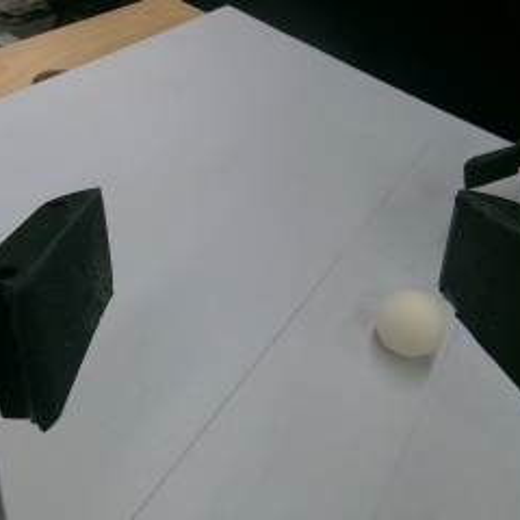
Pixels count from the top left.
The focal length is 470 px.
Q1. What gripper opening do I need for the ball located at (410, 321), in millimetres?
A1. About 42 millimetres.

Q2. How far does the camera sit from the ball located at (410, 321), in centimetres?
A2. About 26.9 centimetres.

